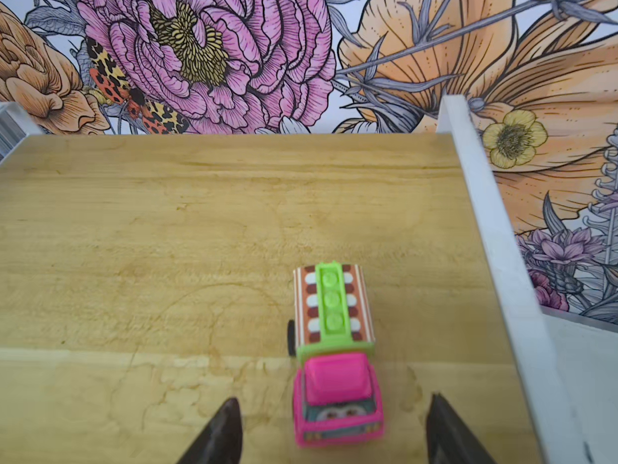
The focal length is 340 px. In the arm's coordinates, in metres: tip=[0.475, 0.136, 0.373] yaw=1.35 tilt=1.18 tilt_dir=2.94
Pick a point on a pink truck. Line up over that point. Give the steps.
Pink truck: pixel (335, 352)
Spot straight below the gripper: (330, 421)
Gap right in the picture ~ 0.002 m
Gap up in the picture ~ 0.015 m
Picture right, in the arm's axes = (cos(yaw), sin(yaw)) = (cos(1.35), sin(1.35)) = (0.219, 0.976)
Picture up, in the arm's axes = (-sin(yaw), cos(yaw)) = (-0.976, 0.219)
Move = gap right * picture right + gap up * picture up = 0.002 * (0.219, 0.976) + 0.015 * (-0.976, 0.219) = (-0.014, 0.005) m
Target = tip + move = (0.475, 0.136) + (-0.014, 0.005) = (0.461, 0.141) m
Distance to move = sqrt((-0.014)**2 + 0.005**2) = 0.015 m
Lined up before the move (within 0.02 m)? 0.015 < 0.02, so yes
